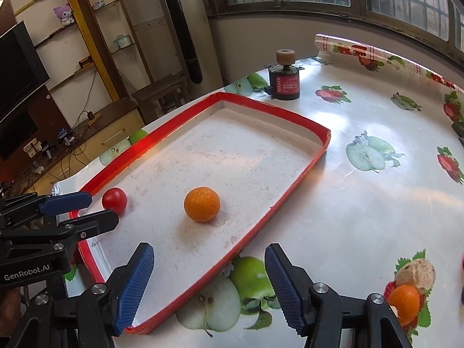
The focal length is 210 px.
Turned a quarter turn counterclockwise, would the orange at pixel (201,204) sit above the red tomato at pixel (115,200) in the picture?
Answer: Yes
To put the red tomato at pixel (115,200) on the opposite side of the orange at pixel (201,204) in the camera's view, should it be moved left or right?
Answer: Right
